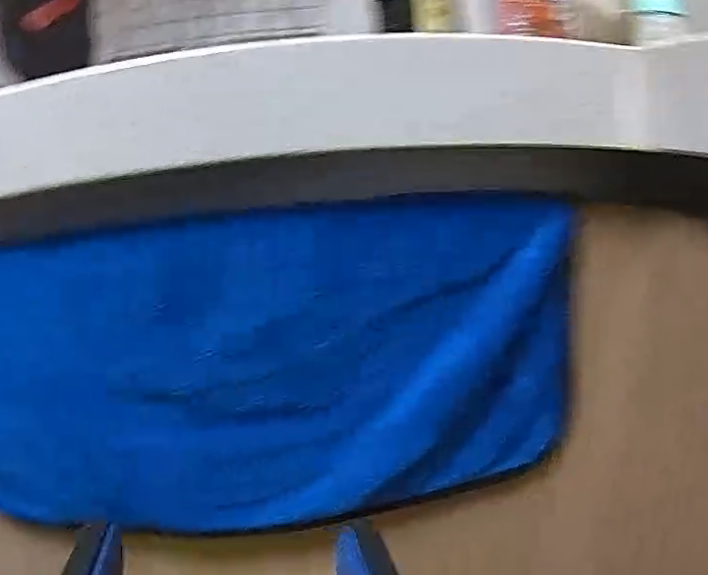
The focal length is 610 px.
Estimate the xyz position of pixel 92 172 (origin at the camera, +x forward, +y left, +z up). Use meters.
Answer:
(0.256, 0.117, 0.056)

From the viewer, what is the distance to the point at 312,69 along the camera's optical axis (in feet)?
0.849

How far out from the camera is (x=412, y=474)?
0.320 m

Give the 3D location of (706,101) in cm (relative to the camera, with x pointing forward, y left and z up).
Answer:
(22.2, -15.6, 8.4)

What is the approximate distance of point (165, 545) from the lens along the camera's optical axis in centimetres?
32.7

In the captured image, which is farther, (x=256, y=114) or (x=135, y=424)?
(x=135, y=424)

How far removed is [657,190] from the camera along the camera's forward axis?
29.8cm

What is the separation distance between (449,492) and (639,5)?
45.1 cm

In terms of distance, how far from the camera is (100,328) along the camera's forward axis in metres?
0.285

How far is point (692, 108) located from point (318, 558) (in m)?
0.319

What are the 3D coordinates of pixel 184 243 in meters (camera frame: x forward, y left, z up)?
(0.284, 0.081, 0.022)

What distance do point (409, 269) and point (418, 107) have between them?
0.080 m

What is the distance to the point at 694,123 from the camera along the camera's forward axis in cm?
23.6

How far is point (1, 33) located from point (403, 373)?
82.5 cm

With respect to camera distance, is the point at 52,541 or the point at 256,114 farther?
the point at 52,541

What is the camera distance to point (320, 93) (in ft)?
0.858

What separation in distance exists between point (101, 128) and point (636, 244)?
0.922ft

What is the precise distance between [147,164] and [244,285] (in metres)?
0.075

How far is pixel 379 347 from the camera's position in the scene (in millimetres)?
305

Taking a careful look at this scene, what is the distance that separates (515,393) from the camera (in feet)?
1.047
